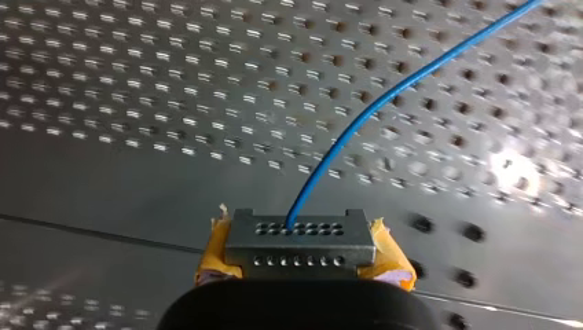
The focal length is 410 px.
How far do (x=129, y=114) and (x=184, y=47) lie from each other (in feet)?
0.194

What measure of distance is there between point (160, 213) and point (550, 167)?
9.95 inches

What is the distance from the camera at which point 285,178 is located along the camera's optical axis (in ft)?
0.897

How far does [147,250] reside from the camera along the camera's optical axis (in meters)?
0.296

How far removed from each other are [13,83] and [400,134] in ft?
0.885

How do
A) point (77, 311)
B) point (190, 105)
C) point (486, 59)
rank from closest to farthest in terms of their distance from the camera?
point (486, 59) < point (190, 105) < point (77, 311)

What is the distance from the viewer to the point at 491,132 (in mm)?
251

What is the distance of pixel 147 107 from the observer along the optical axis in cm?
28.0

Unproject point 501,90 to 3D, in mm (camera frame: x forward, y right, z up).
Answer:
(247, 123, 51)

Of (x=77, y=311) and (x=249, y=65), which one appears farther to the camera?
(x=77, y=311)

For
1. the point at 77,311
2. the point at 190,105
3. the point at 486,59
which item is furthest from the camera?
the point at 77,311

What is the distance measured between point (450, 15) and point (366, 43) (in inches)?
1.98

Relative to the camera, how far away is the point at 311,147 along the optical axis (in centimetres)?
26.8

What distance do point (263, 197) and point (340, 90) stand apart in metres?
0.086

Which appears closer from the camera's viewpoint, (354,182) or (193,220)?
(354,182)

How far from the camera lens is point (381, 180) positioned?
0.868 feet

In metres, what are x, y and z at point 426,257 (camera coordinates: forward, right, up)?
(0.267, 0.086, -0.052)

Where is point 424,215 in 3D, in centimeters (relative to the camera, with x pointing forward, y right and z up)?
(26.3, 8.3, -2.5)

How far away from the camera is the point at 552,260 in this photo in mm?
256

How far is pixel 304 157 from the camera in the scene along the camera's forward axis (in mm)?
270

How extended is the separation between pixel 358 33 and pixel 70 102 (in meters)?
0.200

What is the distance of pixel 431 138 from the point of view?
256mm

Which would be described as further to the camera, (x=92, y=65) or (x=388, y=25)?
(x=92, y=65)
